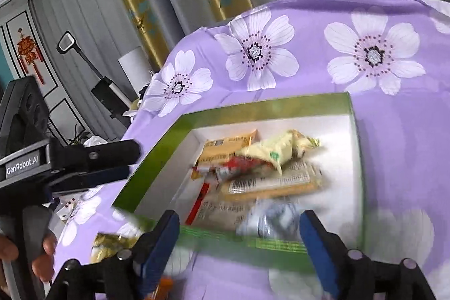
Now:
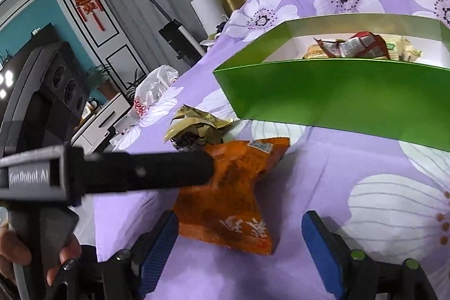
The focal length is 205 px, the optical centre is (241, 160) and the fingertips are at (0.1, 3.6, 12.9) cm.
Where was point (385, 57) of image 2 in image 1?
[268, 169]
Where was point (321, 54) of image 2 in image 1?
[209, 166]
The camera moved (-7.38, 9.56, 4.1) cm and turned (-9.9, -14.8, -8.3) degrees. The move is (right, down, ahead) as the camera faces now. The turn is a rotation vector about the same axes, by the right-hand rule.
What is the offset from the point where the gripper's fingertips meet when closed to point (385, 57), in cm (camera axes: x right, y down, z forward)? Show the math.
Same point in image 1: (268, 169)
Lens distortion: too large to triangulate
Depth by eye ≈ 16.0 cm
Right of the camera ≈ 15.5 cm
Down from the camera ≈ -11.1 cm
Offset = (right, down, depth) − fingertips = (15.5, -11.1, 16.0) − (0.1, 3.6, 12.9) = (15.4, -14.7, 3.1) cm
Between the fingers? no
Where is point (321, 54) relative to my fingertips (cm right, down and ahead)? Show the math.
Same point in image 1: (209, 166)
Lens distortion: too large to triangulate
Depth by eye ≈ 23.4 cm
Right of the camera ≈ 10.6 cm
Down from the camera ≈ -14.2 cm
Offset = (right, down, depth) − fingertips = (10.6, -14.2, 23.4) − (0.1, 3.6, 12.9) = (10.5, -17.8, 10.5) cm
Between the fingers? no
